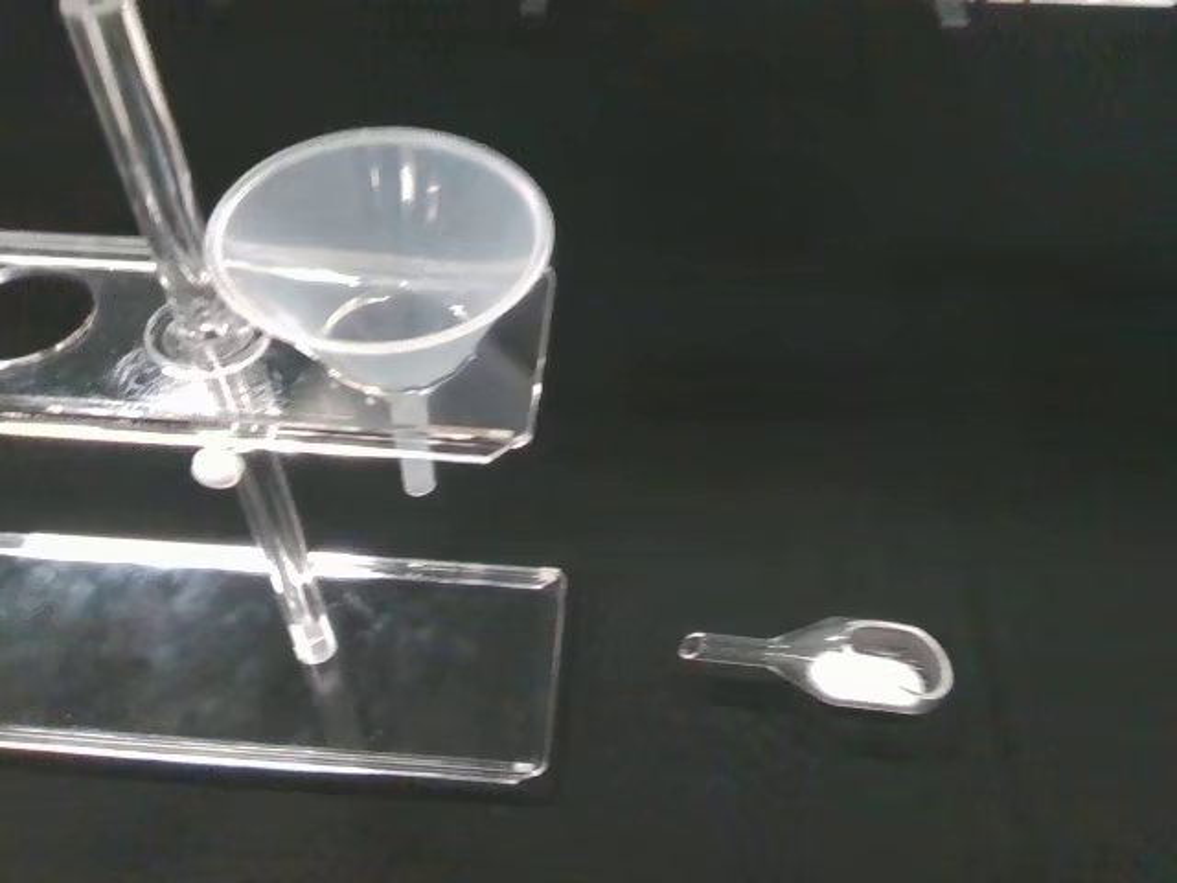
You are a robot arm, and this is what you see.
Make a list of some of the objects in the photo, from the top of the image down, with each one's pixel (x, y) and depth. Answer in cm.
clear glass tube: [111, 43]; 26.4 cm
clear plastic funnel: [387, 256]; 34.0 cm
clear glass tube: [708, 648]; 46.8 cm
clear scoop: [868, 665]; 45.9 cm
white powder: [843, 676]; 45.7 cm

